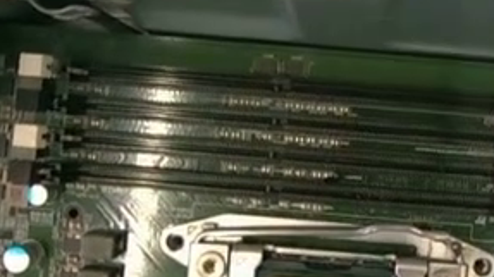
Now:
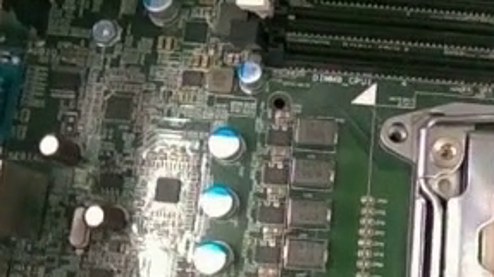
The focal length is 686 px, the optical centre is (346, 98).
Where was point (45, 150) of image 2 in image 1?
out of view
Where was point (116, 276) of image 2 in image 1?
out of view
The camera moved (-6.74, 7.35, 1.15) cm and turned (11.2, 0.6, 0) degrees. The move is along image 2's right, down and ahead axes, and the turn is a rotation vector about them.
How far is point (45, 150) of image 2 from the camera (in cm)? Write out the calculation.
Same point in image 1: out of view, so can't triangulate
Depth by eye ≈ 16.8 cm
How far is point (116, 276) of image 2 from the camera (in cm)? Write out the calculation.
Same point in image 1: out of view, so can't triangulate
Depth by eye ≈ 17.3 cm
